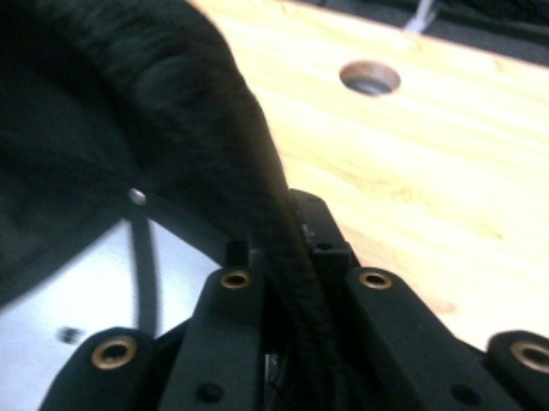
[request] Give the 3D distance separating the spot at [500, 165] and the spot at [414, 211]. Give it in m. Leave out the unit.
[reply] 0.077
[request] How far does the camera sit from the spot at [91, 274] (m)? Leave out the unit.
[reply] 0.195
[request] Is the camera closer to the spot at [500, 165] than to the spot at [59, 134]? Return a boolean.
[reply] false
